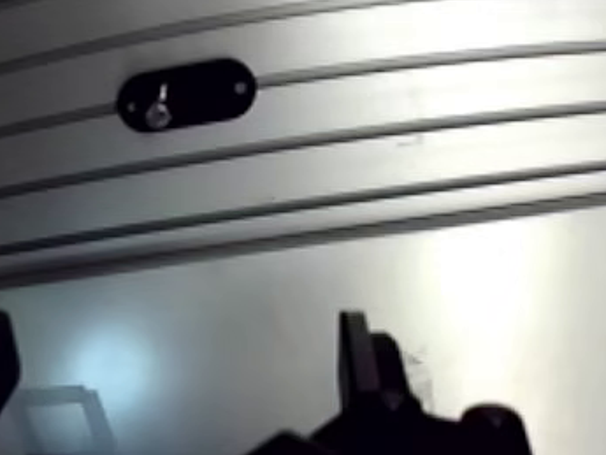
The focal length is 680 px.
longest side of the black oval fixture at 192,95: 10.4 cm
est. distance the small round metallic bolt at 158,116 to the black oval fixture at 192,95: 4.0 cm
